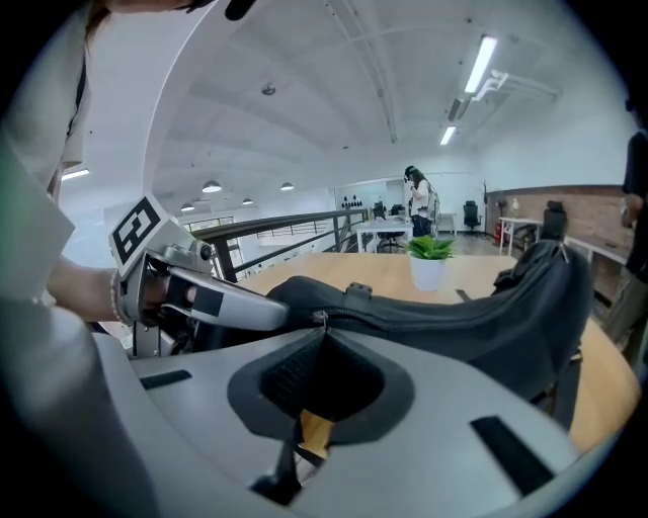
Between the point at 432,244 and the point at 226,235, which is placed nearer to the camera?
the point at 432,244

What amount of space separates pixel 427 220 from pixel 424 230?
0.147 meters

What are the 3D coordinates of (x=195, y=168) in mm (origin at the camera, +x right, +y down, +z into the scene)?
(-3930, -2629, 3440)

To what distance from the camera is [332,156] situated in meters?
5.022

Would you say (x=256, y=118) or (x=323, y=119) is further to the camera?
(x=323, y=119)

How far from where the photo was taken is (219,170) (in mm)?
4054

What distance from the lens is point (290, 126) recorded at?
3.313 meters

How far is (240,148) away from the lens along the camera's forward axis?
354.9 cm

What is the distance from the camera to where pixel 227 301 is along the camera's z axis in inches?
3.98

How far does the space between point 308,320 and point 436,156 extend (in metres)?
6.153

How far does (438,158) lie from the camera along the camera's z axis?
3.810 m

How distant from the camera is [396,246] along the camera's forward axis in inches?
138.82

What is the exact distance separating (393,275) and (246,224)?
0.772m

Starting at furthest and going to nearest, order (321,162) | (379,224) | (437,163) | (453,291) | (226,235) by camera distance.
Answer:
(321,162), (437,163), (379,224), (226,235), (453,291)

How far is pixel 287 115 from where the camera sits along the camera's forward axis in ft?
9.388

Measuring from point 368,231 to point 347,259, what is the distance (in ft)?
4.691

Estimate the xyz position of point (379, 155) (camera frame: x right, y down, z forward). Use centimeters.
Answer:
(194.4, -361.7, 481.0)

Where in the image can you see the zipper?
(425, 322)
